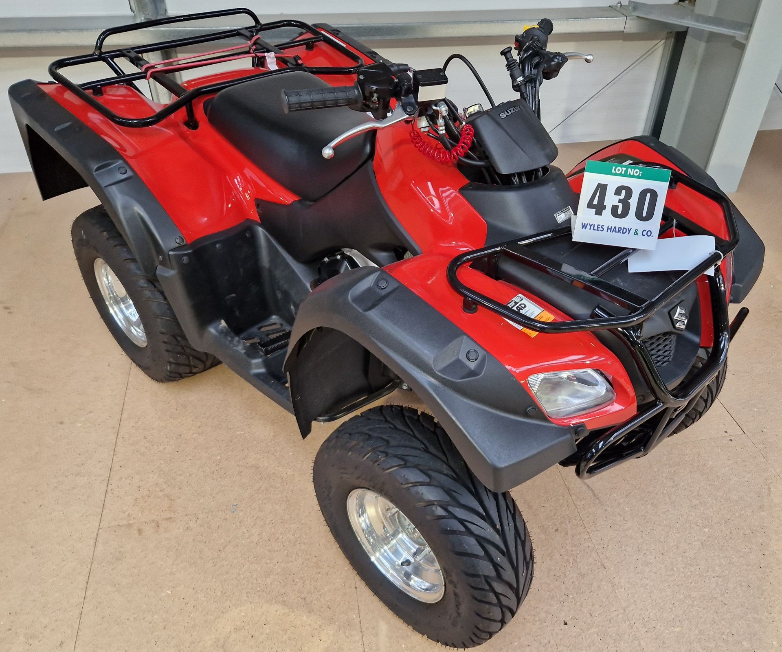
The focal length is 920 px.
Operator: Which of the red coiled cable or the black rear luggage rack seen at (185,41) is the shorter distance from the camera?
Robot: The red coiled cable is nearer.
Operator: Tell me the distance between the camera and the white paper tag seen at (621,205).
Robot: Around 1.82 m.
Operator: From the camera, how far is point (656,251)?
Robot: The depth is 1.86 m.
Operator: From the viewpoint of this shot, is the silver brake lever seen at (366,127) under 4 m away? Return a boolean.
Robot: true
Operator: Which one is closer to the lens, point (271,235) or point (486,387), in this image?
Robot: I'd say point (486,387).
